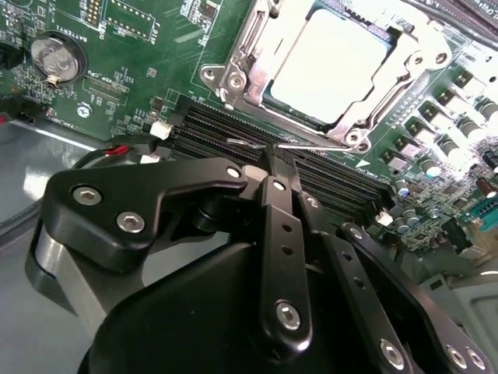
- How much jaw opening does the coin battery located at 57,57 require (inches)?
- 0.9in.
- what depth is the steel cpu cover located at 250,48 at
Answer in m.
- 0.134m.
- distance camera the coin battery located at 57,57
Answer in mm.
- 138mm.
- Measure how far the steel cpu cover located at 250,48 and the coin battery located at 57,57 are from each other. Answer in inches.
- 3.4in.
